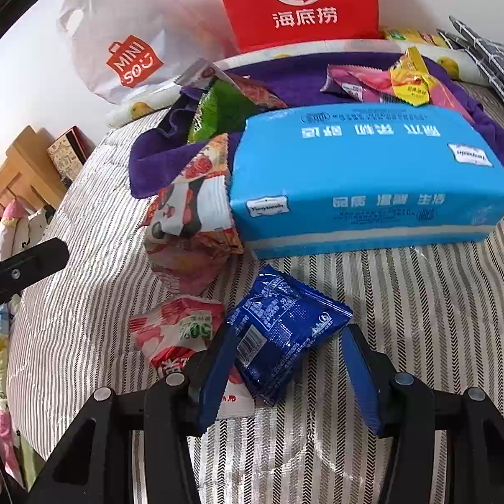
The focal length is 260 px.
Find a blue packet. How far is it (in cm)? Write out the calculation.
Location: (282, 318)
Edges: (242, 298), (304, 354)
Size in pixels = √((304 − 242)² + (354 − 298)²) = 84 px
Physical size ≈ 4.3 cm
Distance from the camera = focal length × physical size / size in pixels = 260 × 4.3 / 84 = 13.3 cm
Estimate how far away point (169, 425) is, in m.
0.055
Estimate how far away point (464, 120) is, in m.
0.121
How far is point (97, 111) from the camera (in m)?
0.465
